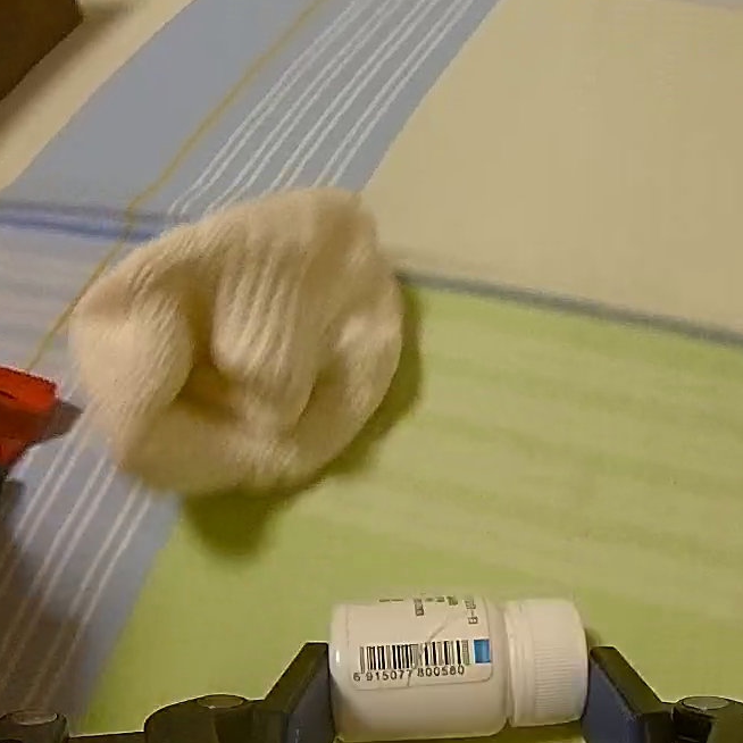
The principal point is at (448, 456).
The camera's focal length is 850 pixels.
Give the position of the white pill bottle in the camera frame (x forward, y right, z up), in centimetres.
(13.3, -0.5, -3.2)
